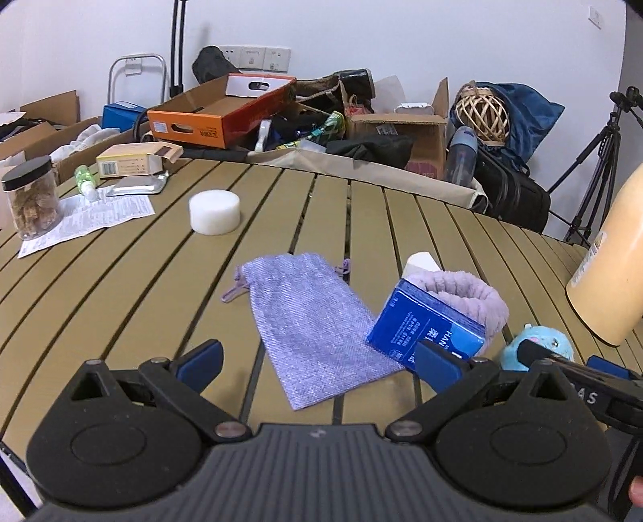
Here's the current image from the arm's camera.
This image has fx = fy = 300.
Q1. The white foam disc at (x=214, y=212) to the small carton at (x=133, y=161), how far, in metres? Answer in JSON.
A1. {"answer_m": 0.244}

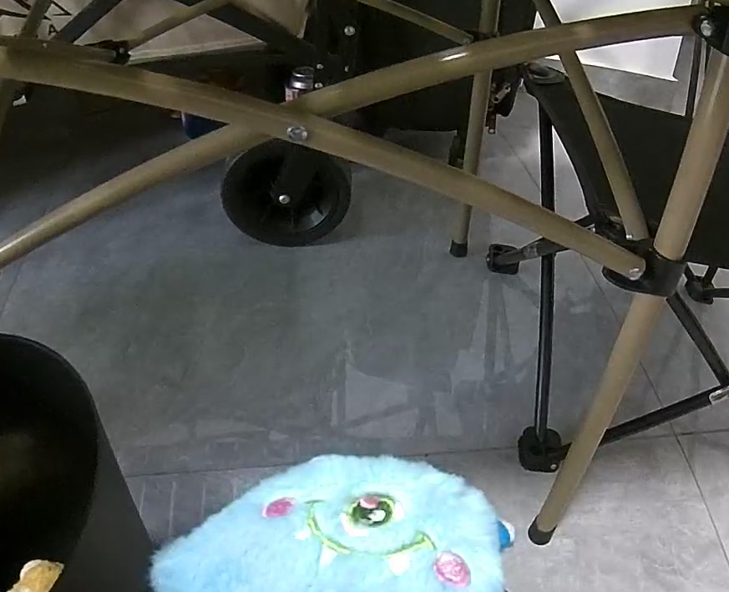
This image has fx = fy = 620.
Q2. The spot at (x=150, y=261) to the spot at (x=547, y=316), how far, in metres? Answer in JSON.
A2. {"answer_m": 0.514}

